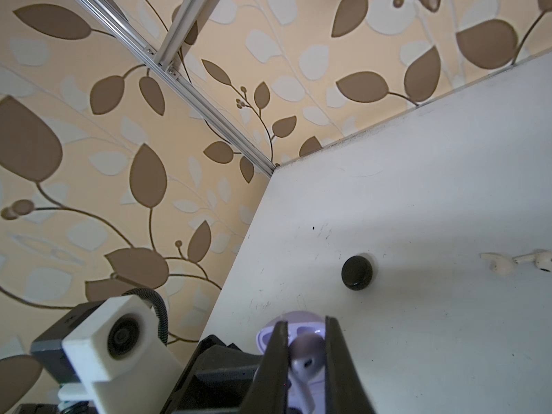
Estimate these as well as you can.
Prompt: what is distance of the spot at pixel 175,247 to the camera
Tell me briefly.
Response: Close to 652 millimeters.

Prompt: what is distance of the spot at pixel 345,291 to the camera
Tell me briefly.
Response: Close to 355 millimeters.

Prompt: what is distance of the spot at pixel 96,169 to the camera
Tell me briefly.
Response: Close to 572 millimeters.

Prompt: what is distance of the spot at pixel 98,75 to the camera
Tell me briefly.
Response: Close to 601 millimeters.

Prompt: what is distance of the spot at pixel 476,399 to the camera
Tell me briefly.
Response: Close to 195 millimeters.

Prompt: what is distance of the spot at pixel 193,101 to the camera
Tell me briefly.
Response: Close to 718 millimeters.

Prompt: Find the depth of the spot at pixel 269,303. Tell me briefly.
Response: 468 millimeters, roughly.

